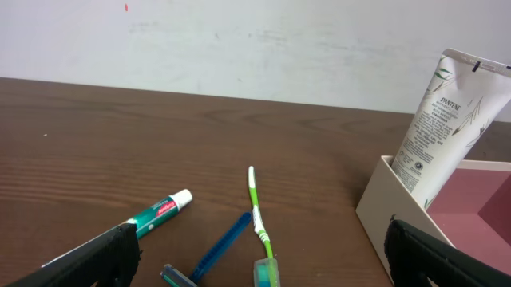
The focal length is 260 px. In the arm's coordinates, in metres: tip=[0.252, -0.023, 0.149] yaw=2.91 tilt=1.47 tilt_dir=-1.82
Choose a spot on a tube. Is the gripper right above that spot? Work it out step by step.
Tube: pixel (467, 95)
Going straight down, the gripper lands: below the image
Gap right in the image ~ 0.176 m
Gap up in the image ~ 0.142 m
Image right, in the arm's axes = (cos(yaw), sin(yaw)) = (cos(2.91), sin(2.91)) = (-0.973, 0.230)
Image up, in the arm's axes = (-sin(yaw), cos(yaw)) = (-0.230, -0.973)
Move = gap right * image right + gap up * image up = 0.176 * (-0.973, 0.230) + 0.142 * (-0.230, -0.973) = (-0.204, -0.098) m
Goal = tip + move = (0.252, -0.023) + (-0.204, -0.098) = (0.048, -0.121) m
Distance to move = sqrt((-0.204)**2 + (-0.098)**2) = 0.226 m
Lined up (within 0.02 m)? 0.226 >= 0.02, so no
